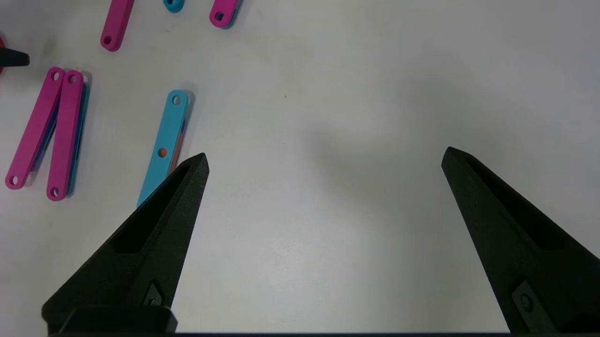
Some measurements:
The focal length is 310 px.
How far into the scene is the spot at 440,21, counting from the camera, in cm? Approximately 26.0cm.
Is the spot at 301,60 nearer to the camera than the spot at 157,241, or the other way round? It's the spot at 157,241.
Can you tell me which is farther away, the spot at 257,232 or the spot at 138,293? That's the spot at 257,232.
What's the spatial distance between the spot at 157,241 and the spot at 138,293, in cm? They're about 1.4cm apart.
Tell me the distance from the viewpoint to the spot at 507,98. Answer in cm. Approximately 24.8cm.
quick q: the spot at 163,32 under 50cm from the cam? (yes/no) yes
